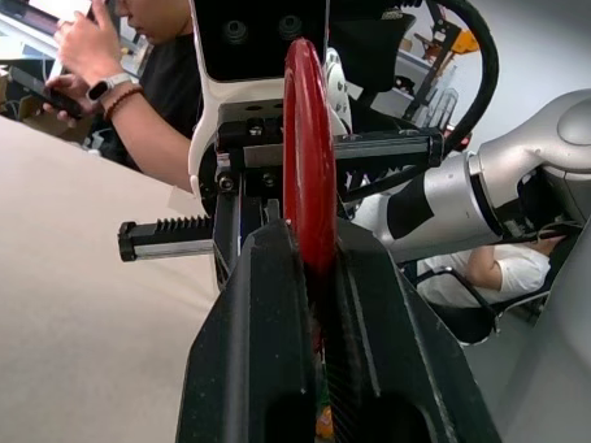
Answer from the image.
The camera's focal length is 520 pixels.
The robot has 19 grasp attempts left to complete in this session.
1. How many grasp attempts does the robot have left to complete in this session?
The robot has 19 grasp attempts left to complete.
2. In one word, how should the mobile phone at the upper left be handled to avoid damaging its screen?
Carefully
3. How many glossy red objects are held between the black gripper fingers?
One red object
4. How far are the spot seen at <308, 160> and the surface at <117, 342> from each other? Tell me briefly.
I get 30.7 cm.
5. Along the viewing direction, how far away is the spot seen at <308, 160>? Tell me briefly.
I'd estimate 7.5 cm.
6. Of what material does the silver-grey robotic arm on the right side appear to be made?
Apparently metal
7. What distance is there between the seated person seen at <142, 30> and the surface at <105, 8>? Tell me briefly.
About 7.0 cm, straight-line.
